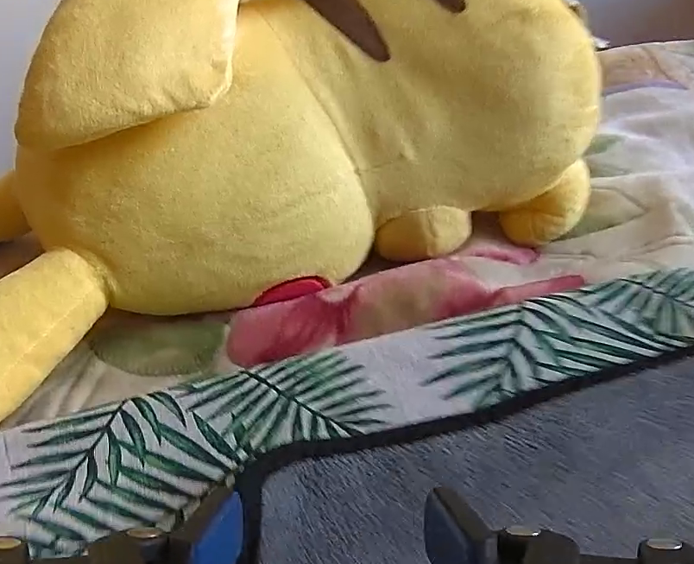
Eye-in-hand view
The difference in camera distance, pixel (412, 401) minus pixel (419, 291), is -9.8 cm.
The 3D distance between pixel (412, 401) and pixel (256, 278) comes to 13.0 cm.
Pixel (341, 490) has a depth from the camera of 21.8 cm.
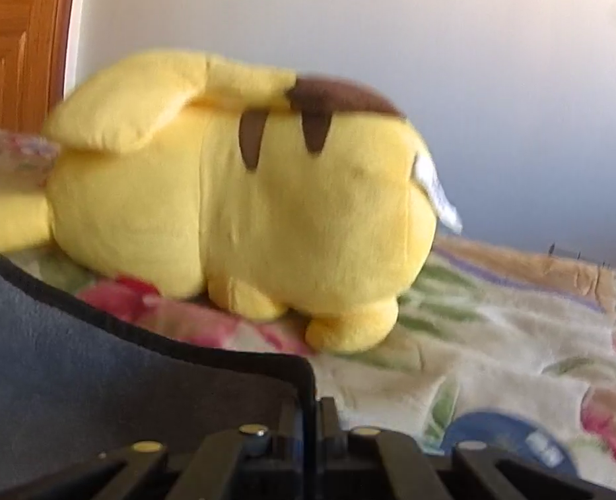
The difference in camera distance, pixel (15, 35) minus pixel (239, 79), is 91.3 cm.
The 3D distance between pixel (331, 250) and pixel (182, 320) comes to 13.5 cm.
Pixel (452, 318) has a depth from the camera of 47.5 cm.
